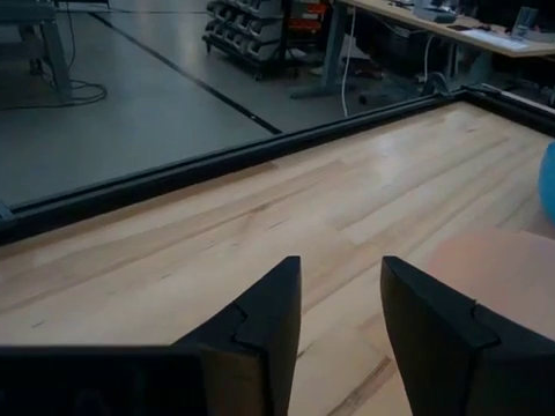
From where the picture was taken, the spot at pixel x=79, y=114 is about 86.6in away.
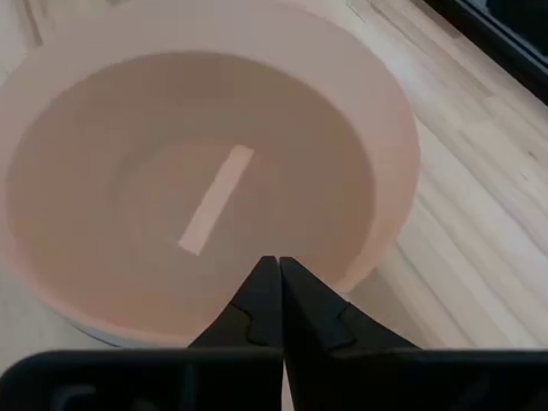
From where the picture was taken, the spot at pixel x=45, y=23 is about 12.3in away.
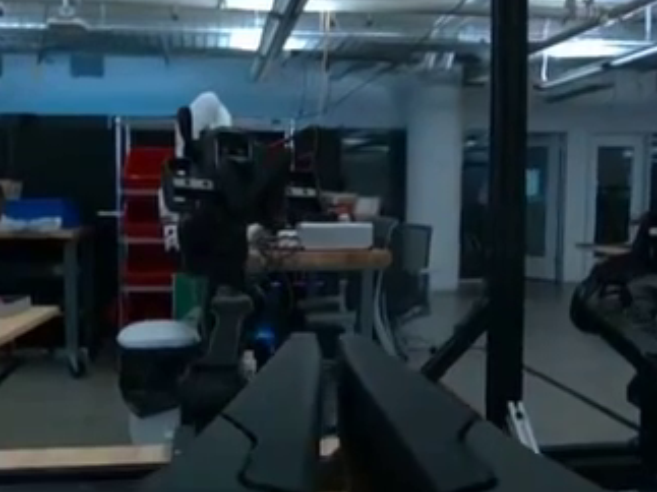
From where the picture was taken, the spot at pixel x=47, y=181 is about 156.7in away.
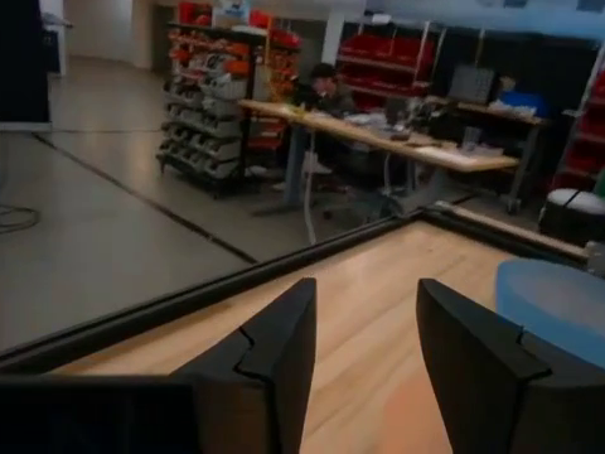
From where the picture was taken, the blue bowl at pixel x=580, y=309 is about 17.5in away.
